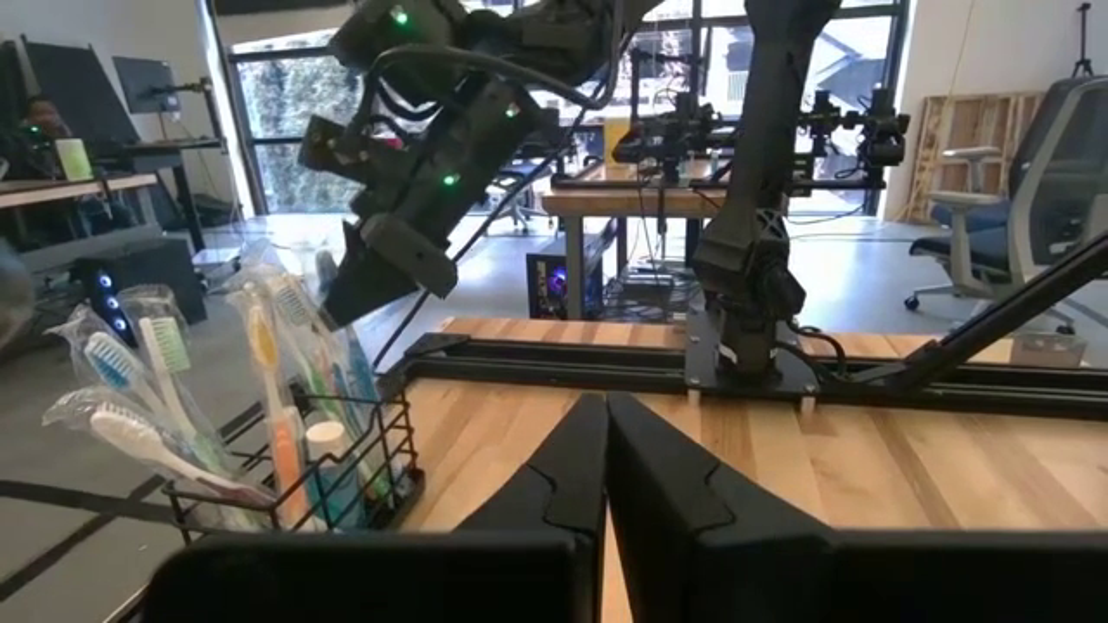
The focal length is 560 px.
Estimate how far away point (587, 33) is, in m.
0.355
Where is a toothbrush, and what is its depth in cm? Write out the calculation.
Position in the image: (122, 369)
Opposite edges: (89, 338), (163, 412)
Apparent span = sqrt((163 - 89)^2 + (412 - 338)^2) = 105 px
True span ≈ 5.0 cm
Depth = focal length * true span / apparent span = 560 * 5.0 / 105 = 26.7 cm
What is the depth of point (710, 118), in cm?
191.8
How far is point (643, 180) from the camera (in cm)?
190.9
